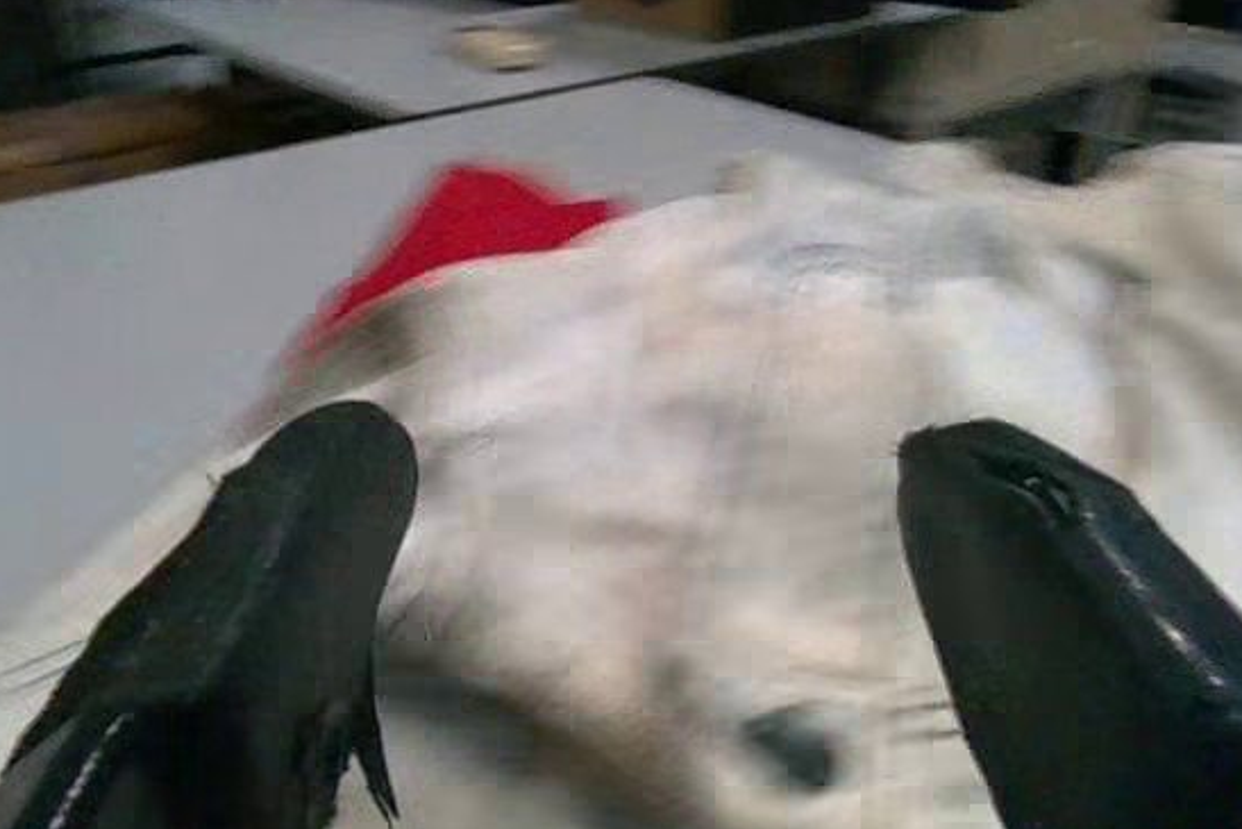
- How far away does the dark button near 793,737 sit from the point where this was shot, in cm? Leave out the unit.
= 15.8
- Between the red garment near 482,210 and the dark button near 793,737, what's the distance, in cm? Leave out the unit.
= 30.4
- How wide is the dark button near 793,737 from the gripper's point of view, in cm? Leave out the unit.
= 1.1
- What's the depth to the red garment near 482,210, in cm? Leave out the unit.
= 41.6
